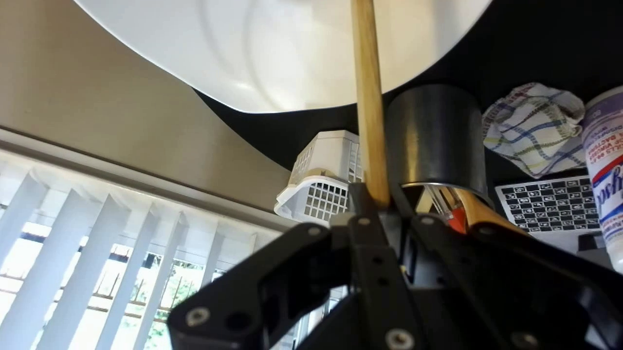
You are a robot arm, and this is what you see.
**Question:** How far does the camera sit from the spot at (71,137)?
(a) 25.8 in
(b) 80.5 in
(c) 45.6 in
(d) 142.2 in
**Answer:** (a) 25.8 in

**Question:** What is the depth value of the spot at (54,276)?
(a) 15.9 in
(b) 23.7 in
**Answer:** (b) 23.7 in

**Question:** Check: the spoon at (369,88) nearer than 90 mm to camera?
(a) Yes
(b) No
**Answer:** (b) No

